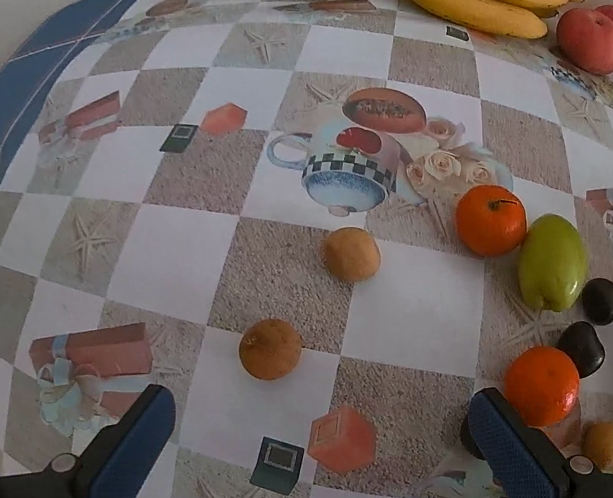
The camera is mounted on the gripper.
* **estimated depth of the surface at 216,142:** 213 millimeters
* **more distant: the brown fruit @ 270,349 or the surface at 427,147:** the surface at 427,147
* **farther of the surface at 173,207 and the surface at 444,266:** the surface at 173,207
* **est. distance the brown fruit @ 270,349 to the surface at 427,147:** 148 millimeters
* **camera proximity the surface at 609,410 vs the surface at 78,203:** the surface at 609,410
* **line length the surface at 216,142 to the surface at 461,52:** 203 millimeters
